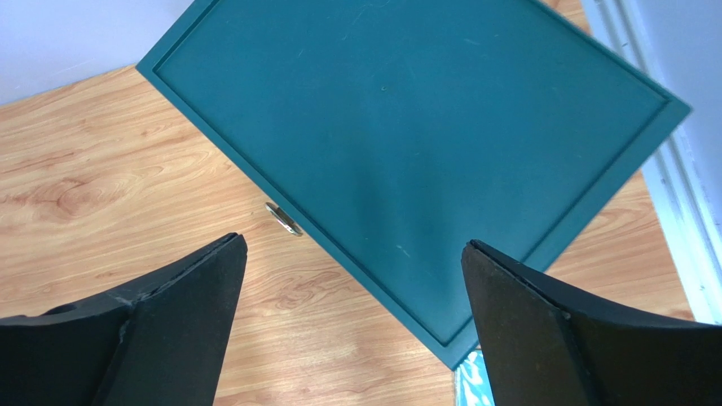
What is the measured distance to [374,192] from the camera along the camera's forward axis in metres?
0.261

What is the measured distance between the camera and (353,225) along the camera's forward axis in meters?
0.261

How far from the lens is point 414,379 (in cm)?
39.4

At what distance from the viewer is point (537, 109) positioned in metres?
0.252

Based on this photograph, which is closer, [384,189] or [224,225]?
[384,189]

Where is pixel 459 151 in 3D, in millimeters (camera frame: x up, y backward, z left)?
(35, -256, -73)

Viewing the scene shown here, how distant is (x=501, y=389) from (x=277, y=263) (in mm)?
346

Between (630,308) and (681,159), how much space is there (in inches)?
16.82

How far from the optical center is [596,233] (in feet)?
1.271

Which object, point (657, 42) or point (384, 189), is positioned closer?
point (384, 189)

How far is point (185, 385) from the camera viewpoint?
0.097m

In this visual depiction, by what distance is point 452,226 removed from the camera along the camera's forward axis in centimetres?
25.2

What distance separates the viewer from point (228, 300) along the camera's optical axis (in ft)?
0.425

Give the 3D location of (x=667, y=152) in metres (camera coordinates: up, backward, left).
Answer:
(0.053, -0.386, -0.334)

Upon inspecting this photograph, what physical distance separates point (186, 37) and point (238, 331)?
311mm

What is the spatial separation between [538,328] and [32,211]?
59.7 centimetres

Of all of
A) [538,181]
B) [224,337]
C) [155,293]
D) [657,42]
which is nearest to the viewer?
[155,293]

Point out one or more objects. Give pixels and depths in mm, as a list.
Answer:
- teal drawer box (406,127): 262 mm
